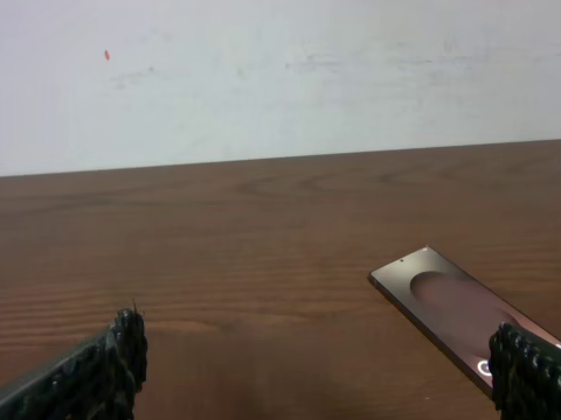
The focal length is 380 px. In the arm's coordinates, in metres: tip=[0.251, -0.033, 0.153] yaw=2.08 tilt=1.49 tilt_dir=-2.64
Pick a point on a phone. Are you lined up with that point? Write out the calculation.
Phone: at (448, 303)
Where the gripper would land, going straight down: below the image
Offset right in the image ≈ 0.103 m
Offset up in the image ≈ 0.172 m
Image right, in the arm's axes = (cos(yaw), sin(yaw)) = (cos(2.08), sin(2.08)) = (-0.487, 0.873)
Image up, in the arm's axes = (-sin(yaw), cos(yaw)) = (-0.873, -0.487)
Move = offset right × image right + offset up × image up = 0.103 × (-0.487, 0.873) + 0.172 × (-0.873, -0.487) = (-0.200, 0.006) m
Target = tip + move = (0.251, -0.033) + (-0.200, 0.006) = (0.051, -0.027) m
Length of the move = √((-0.200)² + 0.006²) = 0.200 m
Lined up (within 0.02 m)? 0.200 ≥ 0.02, so no
